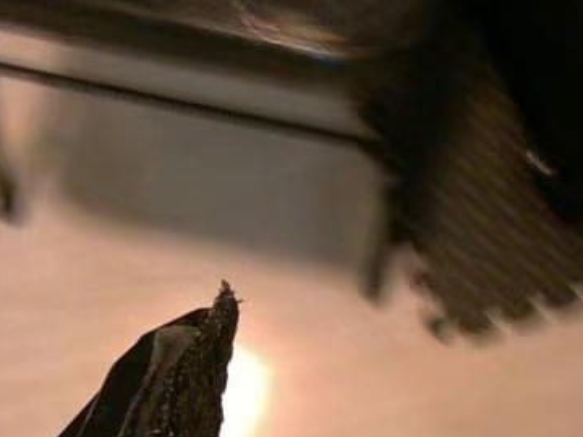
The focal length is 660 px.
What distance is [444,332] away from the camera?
72.4cm

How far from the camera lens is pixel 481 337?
2.346 ft

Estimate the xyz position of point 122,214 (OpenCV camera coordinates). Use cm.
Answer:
(-19.2, -0.4, 77.9)

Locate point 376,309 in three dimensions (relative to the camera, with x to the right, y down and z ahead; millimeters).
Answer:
(96, 102, 724)

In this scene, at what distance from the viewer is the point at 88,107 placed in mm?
814

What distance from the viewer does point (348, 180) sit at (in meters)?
0.791

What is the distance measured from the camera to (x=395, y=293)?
0.733 metres

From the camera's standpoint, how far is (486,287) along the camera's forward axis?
2.454 feet

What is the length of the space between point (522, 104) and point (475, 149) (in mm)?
86

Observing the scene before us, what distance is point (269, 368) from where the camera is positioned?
69.9 cm

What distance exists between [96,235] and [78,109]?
0.158 metres

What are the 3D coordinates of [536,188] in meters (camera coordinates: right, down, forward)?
(0.303, -0.037, 0.787)

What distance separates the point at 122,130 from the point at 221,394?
733 millimetres

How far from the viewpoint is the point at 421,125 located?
80.2 centimetres

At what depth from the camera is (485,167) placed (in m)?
0.795

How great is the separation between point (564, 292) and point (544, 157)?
0.175m
